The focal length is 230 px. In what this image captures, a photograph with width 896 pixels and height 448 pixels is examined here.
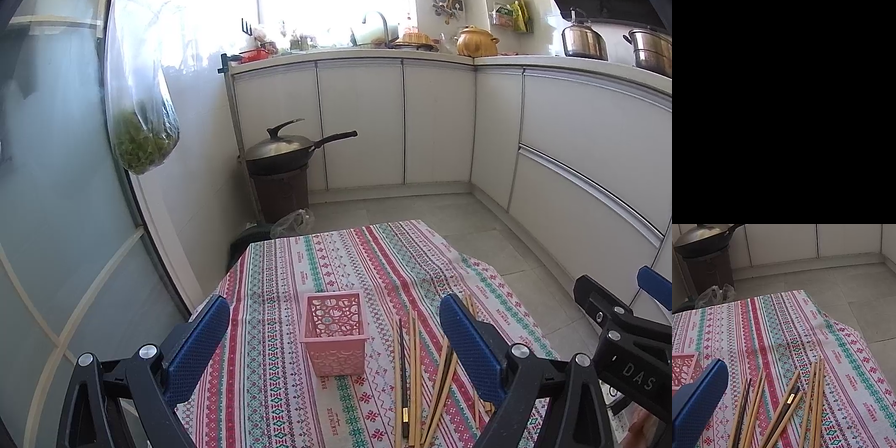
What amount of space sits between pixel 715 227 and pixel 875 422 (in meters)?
1.018

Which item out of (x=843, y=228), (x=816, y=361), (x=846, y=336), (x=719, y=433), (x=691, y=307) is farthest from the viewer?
(x=843, y=228)

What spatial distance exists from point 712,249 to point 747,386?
0.768 meters

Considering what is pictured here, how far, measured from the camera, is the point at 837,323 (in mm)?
529

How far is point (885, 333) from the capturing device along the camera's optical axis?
2.719 feet

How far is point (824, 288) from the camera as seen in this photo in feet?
3.844

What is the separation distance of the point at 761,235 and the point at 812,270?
0.375 meters

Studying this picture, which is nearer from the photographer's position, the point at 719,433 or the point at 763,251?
the point at 719,433

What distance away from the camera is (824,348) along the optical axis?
18.16 inches

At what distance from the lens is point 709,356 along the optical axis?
481 mm

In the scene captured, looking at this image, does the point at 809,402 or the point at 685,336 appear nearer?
the point at 809,402

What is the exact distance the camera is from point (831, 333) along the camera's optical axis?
1.617 ft

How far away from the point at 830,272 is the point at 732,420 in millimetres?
1113

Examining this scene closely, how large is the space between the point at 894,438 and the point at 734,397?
27.5 cm

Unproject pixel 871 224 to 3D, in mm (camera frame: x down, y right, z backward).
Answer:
(-644, 498, -1127)

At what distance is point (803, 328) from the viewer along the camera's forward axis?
0.507 metres

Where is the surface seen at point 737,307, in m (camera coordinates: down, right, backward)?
(-0.077, -0.130, -0.616)

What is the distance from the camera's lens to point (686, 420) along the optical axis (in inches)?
3.08

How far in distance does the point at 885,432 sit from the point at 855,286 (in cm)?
97.7

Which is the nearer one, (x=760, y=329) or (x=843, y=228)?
(x=760, y=329)

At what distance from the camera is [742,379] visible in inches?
16.83

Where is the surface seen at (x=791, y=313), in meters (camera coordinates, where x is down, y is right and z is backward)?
(-0.055, 0.019, -0.562)

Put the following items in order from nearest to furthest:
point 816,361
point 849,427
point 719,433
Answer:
1. point 849,427
2. point 719,433
3. point 816,361
